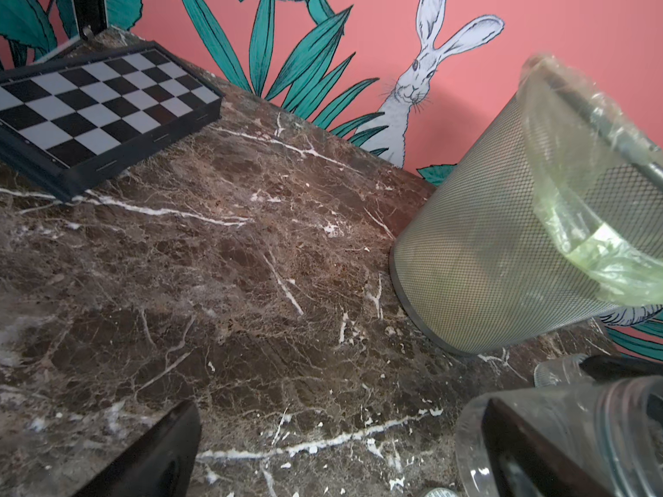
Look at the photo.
Q: Depth to the checkered board at pixel (74, 117), please. (Unit: millimeters) Roughly is fine. Write numbers in words.
A: two hundred ninety-eight millimetres
Q: Based on this wrist cam shot, is the checkered board at pixel (74, 117) left of where the TCP is now? Return a boolean.
A: true
